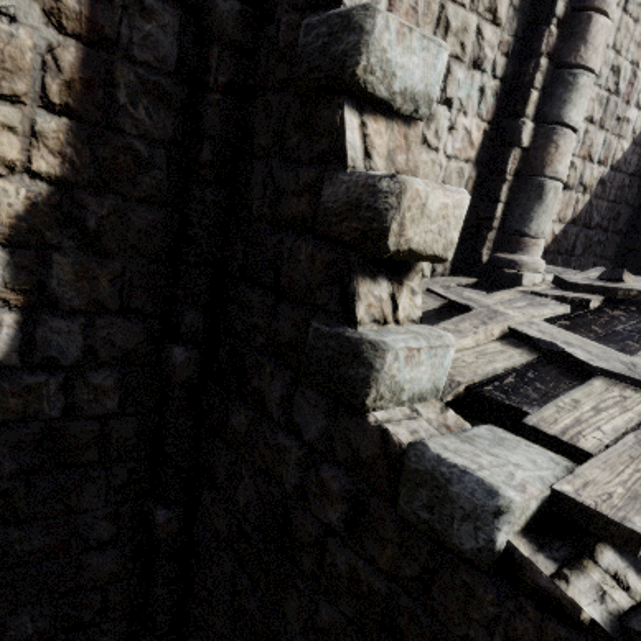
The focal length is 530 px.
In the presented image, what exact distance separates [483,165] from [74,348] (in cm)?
552

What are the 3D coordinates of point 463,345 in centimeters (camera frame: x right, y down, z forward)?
(123, 25, 469)

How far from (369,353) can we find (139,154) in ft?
8.22

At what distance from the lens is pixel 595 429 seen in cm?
340

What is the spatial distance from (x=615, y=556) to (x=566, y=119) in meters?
5.87

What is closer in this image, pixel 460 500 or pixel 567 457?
pixel 460 500

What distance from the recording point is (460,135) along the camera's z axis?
680cm

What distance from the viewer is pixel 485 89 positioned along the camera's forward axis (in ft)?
22.6

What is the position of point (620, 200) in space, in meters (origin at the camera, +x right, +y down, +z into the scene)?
(5.24, -2.00, 10.05)

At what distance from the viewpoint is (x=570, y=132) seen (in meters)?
7.21

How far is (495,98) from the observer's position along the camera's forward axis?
7041 millimetres

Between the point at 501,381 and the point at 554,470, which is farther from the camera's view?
the point at 501,381

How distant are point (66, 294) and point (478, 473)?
10.9 ft

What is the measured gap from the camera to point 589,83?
715 cm

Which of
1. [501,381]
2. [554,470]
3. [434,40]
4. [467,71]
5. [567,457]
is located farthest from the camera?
[467,71]

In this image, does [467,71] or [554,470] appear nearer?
[554,470]

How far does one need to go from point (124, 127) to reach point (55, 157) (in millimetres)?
578

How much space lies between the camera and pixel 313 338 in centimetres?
361

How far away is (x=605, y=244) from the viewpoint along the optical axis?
1021cm

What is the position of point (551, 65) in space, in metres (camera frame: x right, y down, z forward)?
(2.77, -3.01, 7.12)

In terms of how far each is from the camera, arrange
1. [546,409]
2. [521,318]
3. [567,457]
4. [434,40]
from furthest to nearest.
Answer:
[521,318]
[434,40]
[546,409]
[567,457]

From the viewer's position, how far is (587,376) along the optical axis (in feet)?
13.8

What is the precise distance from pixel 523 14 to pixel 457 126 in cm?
155
